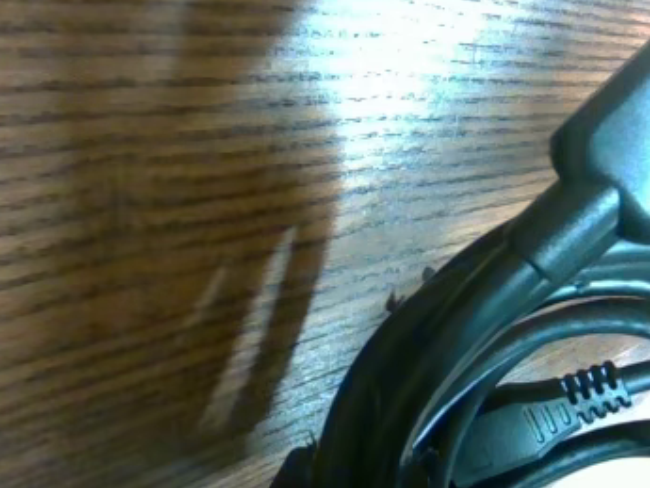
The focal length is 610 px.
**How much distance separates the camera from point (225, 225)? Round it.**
Approx. 8cm.

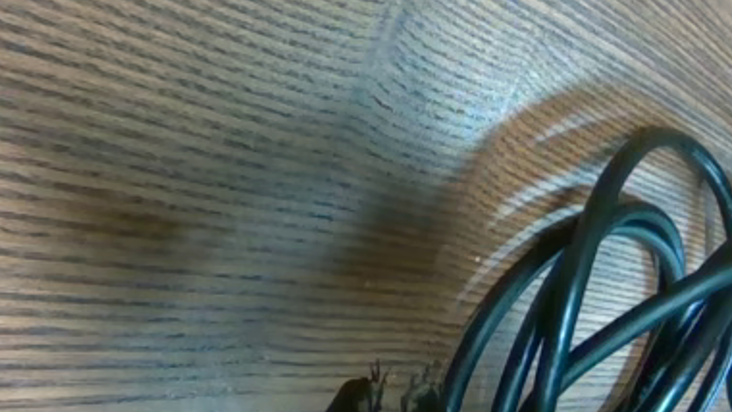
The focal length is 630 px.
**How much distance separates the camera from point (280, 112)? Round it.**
Approx. 10cm.

